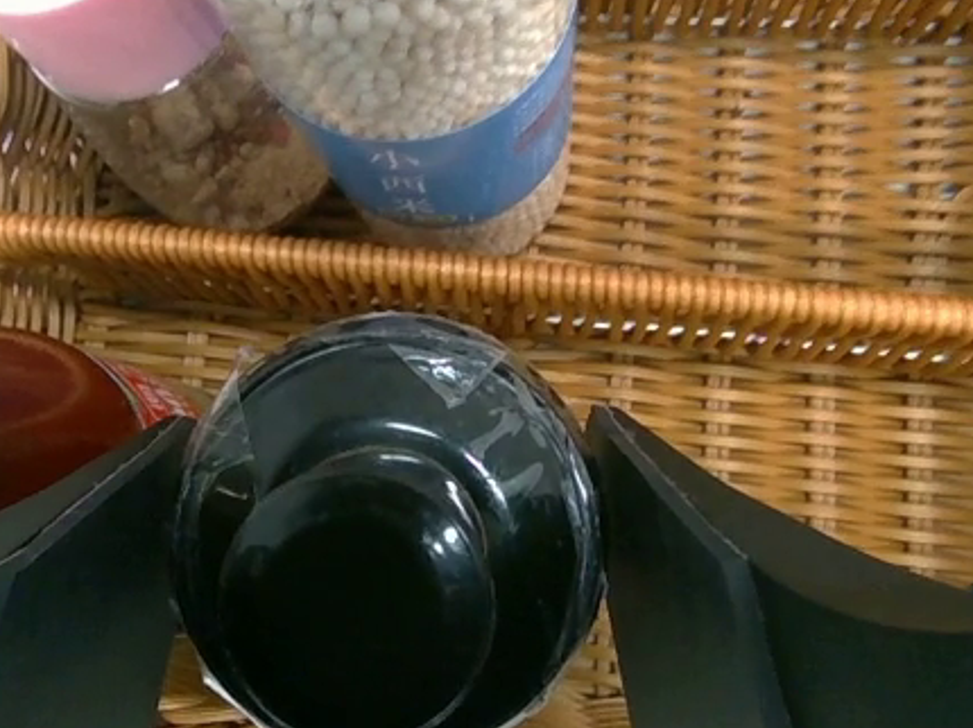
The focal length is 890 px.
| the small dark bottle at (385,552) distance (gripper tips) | 6 centimetres |
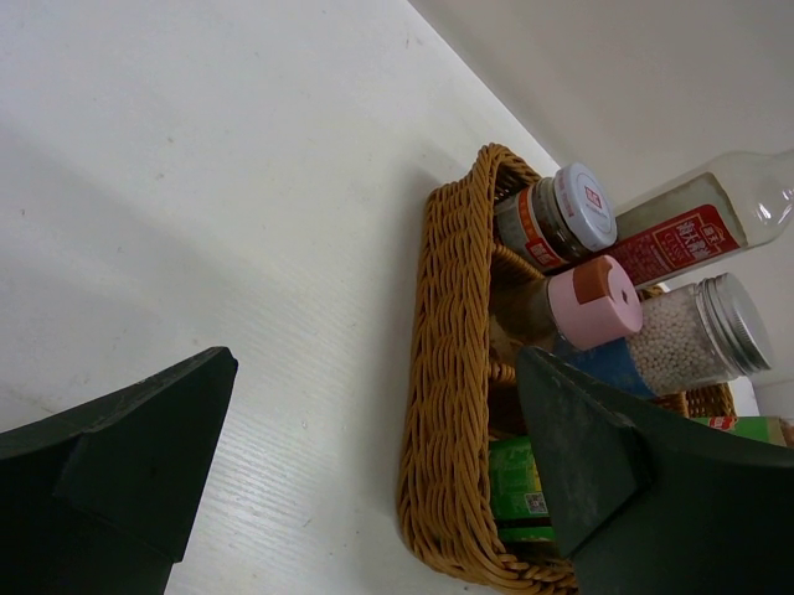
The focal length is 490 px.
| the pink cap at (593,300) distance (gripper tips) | 16 centimetres |
